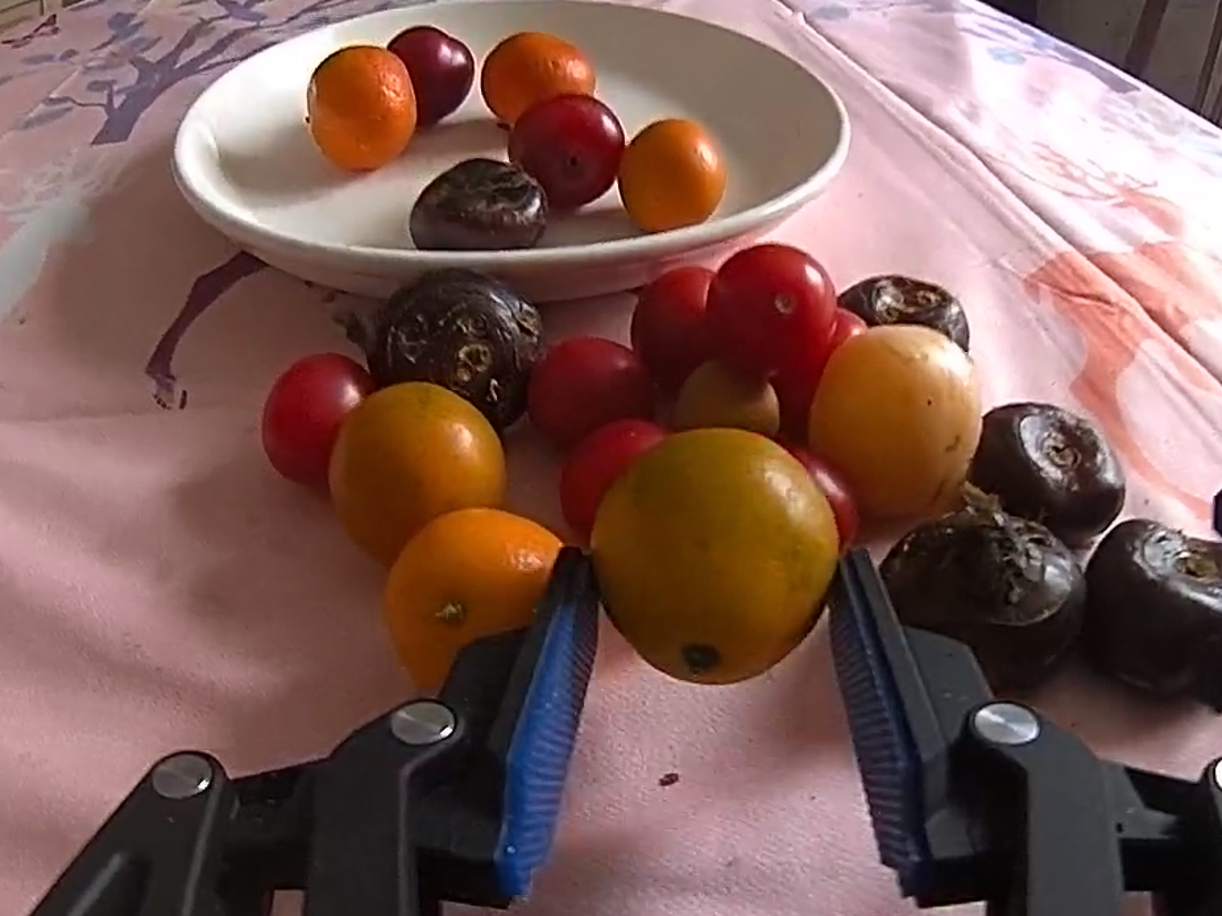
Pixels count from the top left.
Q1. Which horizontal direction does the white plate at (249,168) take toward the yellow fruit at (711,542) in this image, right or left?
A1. right

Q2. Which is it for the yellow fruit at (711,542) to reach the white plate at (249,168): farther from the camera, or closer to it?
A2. farther

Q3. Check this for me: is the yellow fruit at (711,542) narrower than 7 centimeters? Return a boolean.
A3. true

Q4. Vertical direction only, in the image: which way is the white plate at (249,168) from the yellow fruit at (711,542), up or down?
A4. up

